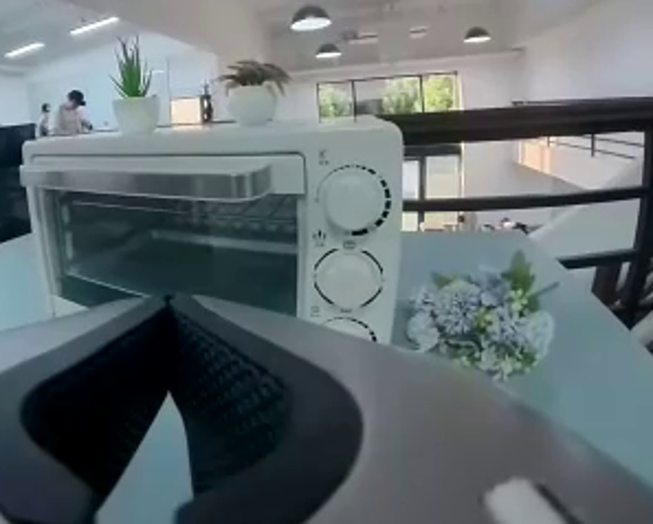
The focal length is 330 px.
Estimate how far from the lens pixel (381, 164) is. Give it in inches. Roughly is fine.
10 inches from the camera.

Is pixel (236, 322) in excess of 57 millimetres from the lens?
Yes

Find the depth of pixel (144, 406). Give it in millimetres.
Its depth is about 98 millimetres.

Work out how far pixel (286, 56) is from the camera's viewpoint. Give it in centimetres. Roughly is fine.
511 centimetres or so.

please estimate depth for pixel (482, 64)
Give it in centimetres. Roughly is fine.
Maybe 532 centimetres.

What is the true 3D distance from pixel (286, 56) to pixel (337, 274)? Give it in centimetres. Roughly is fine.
Roughly 598 centimetres in a straight line.

